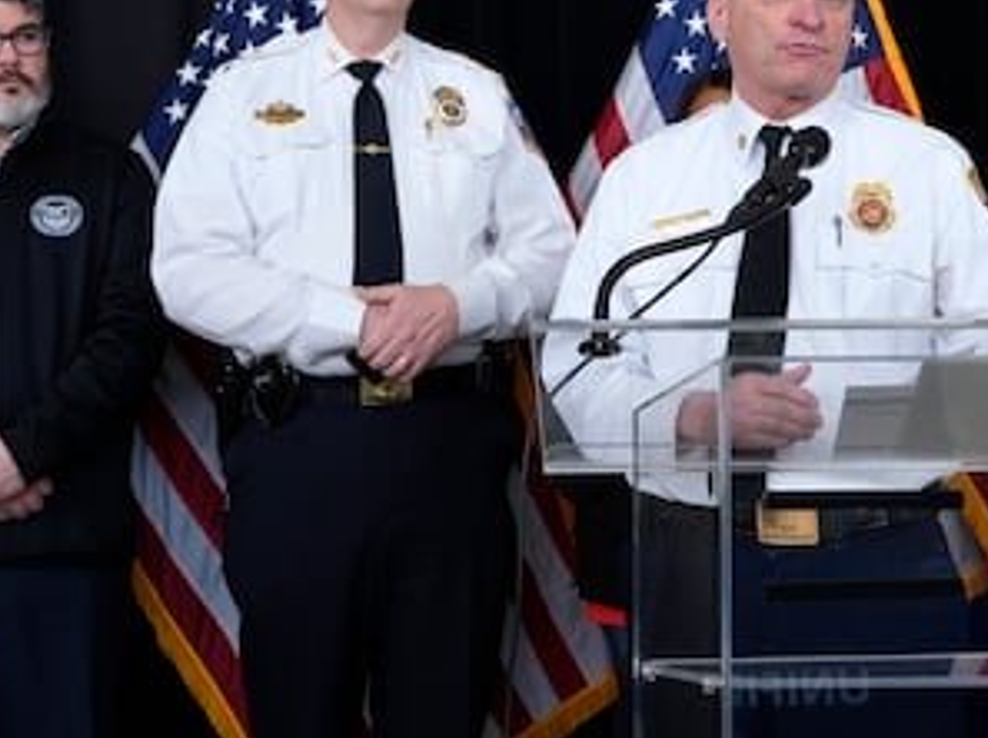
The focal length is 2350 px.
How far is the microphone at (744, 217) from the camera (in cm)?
236.1
